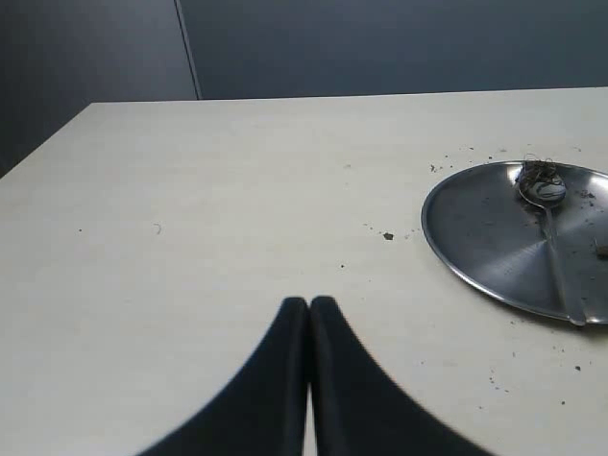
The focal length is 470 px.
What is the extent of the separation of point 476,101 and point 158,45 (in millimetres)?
596

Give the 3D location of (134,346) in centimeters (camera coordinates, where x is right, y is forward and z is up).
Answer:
(-11.6, 33.1, -8.1)

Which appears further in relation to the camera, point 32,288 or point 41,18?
point 41,18

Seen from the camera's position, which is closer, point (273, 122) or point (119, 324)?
point (119, 324)

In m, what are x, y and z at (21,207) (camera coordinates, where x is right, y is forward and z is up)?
(-0.288, 0.486, 0.021)

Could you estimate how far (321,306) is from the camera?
11.1cm

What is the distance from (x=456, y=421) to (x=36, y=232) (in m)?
0.392

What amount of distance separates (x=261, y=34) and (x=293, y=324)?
0.824 metres

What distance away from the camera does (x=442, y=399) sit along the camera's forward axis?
0.285 meters

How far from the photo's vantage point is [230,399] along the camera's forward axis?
0.074m

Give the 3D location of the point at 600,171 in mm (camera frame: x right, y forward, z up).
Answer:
(288, 463, 55)

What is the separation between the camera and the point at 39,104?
0.985m

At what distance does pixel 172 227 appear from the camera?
439 millimetres

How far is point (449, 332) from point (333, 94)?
0.655 metres

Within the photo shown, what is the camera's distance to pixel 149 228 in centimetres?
44.2

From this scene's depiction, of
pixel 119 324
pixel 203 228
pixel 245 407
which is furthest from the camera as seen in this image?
pixel 203 228

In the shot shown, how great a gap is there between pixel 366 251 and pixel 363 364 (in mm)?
310

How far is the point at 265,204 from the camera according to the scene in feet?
1.511

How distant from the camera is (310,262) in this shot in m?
0.387

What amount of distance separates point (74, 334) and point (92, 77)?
2.463ft

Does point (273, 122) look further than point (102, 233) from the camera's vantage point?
Yes

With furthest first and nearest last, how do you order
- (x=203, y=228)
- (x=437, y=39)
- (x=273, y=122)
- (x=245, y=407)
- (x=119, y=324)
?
(x=437, y=39)
(x=273, y=122)
(x=203, y=228)
(x=119, y=324)
(x=245, y=407)

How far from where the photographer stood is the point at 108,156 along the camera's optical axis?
56.8 cm
